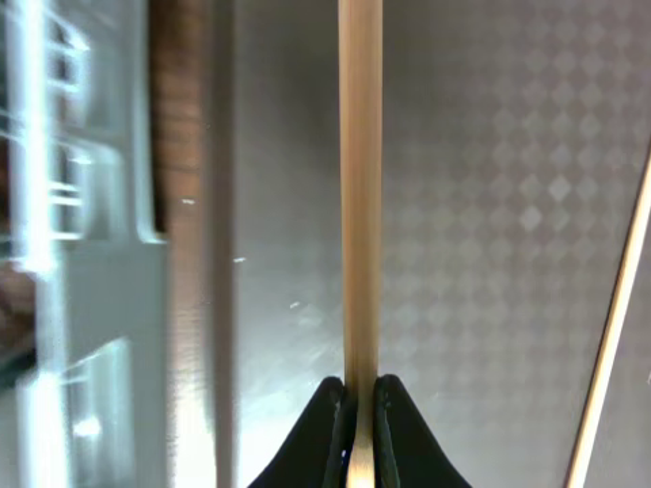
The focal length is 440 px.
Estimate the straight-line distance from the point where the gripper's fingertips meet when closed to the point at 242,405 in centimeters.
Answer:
15.6

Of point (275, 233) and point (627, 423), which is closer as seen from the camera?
point (275, 233)

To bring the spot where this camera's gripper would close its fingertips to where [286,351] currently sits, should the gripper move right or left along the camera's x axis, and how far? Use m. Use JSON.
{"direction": "left", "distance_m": 0.026}

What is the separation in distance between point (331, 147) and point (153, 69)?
9.3cm

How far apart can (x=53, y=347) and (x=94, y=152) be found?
0.238ft

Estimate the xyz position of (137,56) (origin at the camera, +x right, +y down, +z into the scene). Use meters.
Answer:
(-0.086, -0.087, 0.208)

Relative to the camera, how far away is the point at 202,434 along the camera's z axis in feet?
0.765

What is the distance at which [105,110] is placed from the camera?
0.176 metres

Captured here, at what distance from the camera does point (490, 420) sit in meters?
0.248

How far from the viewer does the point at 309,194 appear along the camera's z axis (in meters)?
0.230

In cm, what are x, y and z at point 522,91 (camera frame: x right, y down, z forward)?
(10.9, -8.5, 23.7)

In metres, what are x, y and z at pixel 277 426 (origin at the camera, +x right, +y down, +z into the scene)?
(-0.025, 0.097, 0.237)

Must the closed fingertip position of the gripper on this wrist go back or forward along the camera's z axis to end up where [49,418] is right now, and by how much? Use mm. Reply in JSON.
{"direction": "forward", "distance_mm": 38}

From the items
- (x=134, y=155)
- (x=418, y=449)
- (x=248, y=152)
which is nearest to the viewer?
(x=418, y=449)

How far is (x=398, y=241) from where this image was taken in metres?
0.236

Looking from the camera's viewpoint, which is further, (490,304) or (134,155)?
(490,304)

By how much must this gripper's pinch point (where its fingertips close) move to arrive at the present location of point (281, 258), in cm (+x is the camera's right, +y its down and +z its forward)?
(-2.8, -2.7, 13.6)

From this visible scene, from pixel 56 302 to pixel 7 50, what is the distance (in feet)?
0.429

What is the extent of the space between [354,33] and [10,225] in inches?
7.92

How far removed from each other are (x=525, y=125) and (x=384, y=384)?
0.205 meters

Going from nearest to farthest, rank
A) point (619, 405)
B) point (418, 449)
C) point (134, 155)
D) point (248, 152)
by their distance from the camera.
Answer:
point (418, 449), point (134, 155), point (248, 152), point (619, 405)

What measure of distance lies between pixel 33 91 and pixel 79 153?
38mm

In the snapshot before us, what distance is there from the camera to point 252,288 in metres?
0.230

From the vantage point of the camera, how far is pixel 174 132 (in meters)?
0.220

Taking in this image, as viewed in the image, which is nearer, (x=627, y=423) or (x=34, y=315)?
(x=34, y=315)

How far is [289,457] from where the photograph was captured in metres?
0.063

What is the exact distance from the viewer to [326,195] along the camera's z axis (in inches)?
9.07
